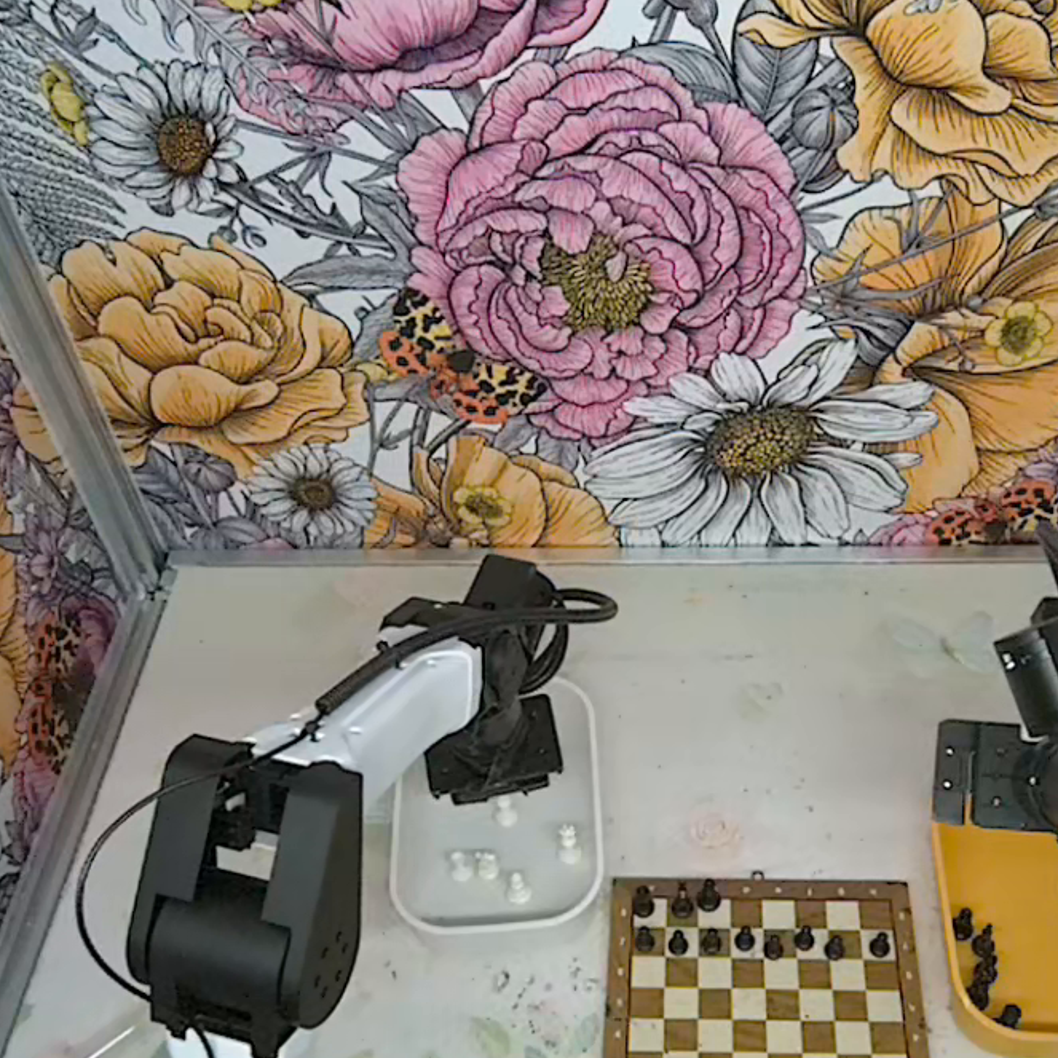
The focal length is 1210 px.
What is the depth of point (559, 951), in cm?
95.2
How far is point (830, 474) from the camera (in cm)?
122.1
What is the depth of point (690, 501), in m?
1.244
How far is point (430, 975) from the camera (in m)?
0.945
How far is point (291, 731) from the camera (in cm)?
61.0
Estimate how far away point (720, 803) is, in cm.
105.5
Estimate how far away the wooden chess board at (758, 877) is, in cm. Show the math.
Endpoints: (615, 878), (902, 876)
True size ≈ 23.2 cm
Size in the image = √((902 - 615)² + (878 - 876)²) = 287 px
Distance = focal length · true size / size in the image = 1210 · 23.2 / 287 = 97.8 cm
